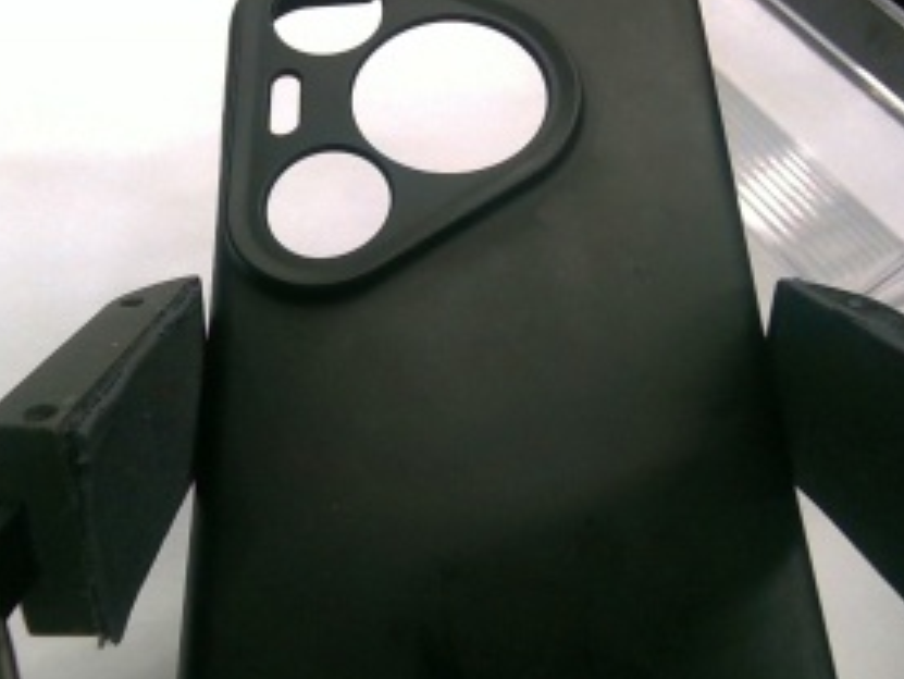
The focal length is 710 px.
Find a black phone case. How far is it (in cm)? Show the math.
Location: (500, 520)
Edge pixels: (213, 321), (758, 321)
Size in the image = 758 - 213 = 545 px
Physical size ≈ 7.1 cm
Distance = focal length · physical size / size in the image = 710 · 7.1 / 545 = 9.2 cm
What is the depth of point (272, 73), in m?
0.099
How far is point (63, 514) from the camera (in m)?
0.064
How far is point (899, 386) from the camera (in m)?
0.070
